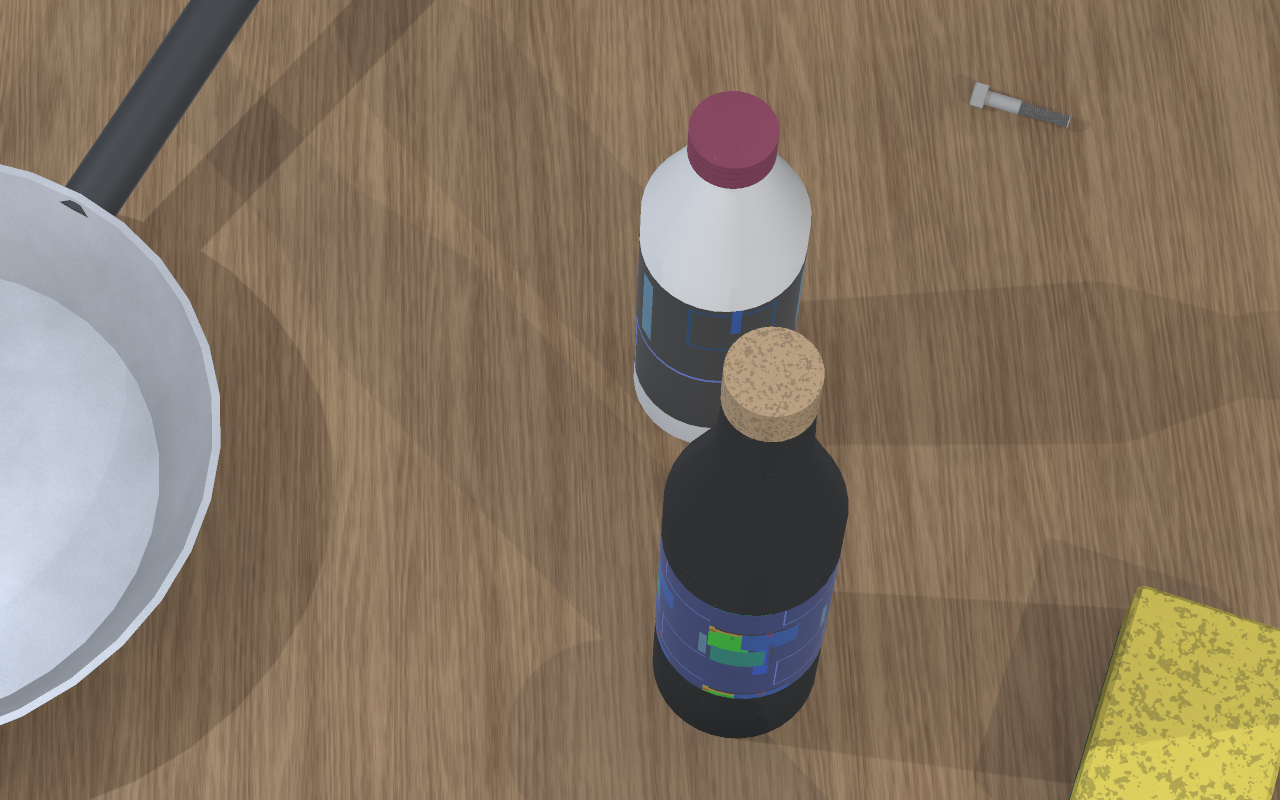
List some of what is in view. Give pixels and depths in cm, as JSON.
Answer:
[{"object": "bolt", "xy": [1014, 105], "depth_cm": 118.9}]

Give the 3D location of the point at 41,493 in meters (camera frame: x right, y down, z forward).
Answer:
(-0.222, 0.035, 1.107)

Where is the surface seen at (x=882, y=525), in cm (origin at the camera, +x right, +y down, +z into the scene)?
(9.0, 4.7, 111.3)

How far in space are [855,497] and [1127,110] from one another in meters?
0.207

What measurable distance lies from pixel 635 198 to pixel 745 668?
23.8 centimetres

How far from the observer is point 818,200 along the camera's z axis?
1.175 meters

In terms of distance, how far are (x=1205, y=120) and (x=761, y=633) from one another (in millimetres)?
339

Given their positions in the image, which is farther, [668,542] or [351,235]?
[351,235]

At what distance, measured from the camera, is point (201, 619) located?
109.0 cm

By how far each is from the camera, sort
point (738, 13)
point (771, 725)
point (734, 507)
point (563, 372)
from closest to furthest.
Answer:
point (734, 507), point (771, 725), point (563, 372), point (738, 13)

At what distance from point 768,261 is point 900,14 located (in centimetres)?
23.9

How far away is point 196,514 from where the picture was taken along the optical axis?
1060 millimetres

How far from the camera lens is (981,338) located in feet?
3.771

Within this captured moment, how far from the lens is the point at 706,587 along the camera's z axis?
37.87 inches

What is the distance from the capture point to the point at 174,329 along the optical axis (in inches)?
43.44

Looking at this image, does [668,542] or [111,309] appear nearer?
[668,542]

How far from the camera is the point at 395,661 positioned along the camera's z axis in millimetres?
1085

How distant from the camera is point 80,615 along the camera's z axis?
3.561 ft
